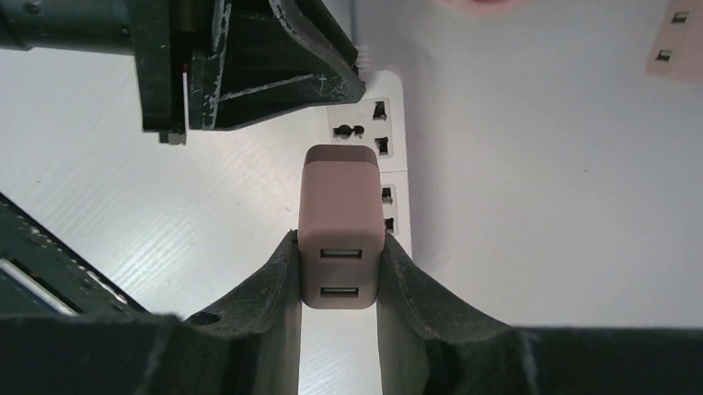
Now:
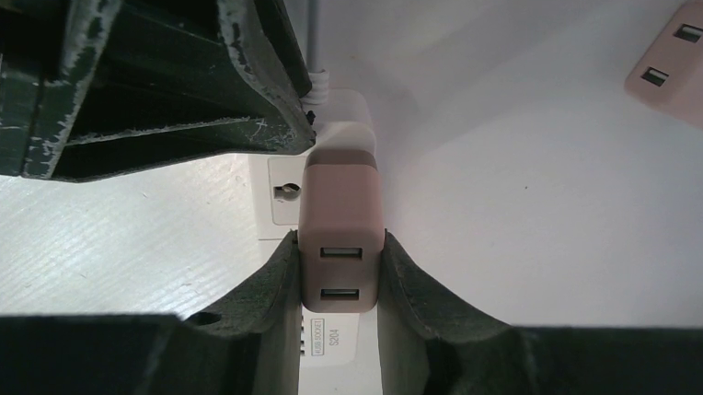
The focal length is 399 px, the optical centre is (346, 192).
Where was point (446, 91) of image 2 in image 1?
[493, 99]
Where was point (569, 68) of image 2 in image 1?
[589, 65]
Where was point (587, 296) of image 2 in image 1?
[694, 282]
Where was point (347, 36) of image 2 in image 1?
[414, 73]
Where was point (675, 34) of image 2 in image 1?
[671, 21]
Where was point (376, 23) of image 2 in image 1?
[433, 61]
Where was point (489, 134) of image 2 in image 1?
[538, 128]
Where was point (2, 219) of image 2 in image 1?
[201, 233]
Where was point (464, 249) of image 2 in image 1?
[543, 234]
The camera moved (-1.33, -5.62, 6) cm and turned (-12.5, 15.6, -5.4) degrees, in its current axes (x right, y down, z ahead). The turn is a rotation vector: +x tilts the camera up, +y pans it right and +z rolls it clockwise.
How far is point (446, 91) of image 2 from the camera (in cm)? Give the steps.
Match in image 1: (493, 99)
Lens distortion: small
Corrected for the turn = (493, 99) rotated by (12.5, -15.6, 5.4) degrees = (396, 20)
Disparity in y = 20 - 91 = -71 px
Pixels from centre = 20 - 192 = -172 px
Depth = (focal length * move down - pixels from centre * move ahead) / disparity = (399 * (-5.62) - (-172) * 6) / (-71) = (-2242.38 - (-1032)) / (-71) = -1210.38 / (-71) = 17.0 cm
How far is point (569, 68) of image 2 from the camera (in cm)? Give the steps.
Match in image 1: (589, 65)
Lens distortion: small
Corrected for the turn = (589, 65) rotated by (12.5, -15.6, 5.4) degrees = (486, 2)
Disparity in x = 486 - 569 = -83 px
Pixels from centre = 486 - 346 = 140 px
Depth = (focal length * move right - pixels from centre * move ahead) / disparity = (399 * (-1.33) - 140 * 6) / (-83) = (-530.67 - 840) / (-83) = -1370.67 / (-83) = 16.5 cm
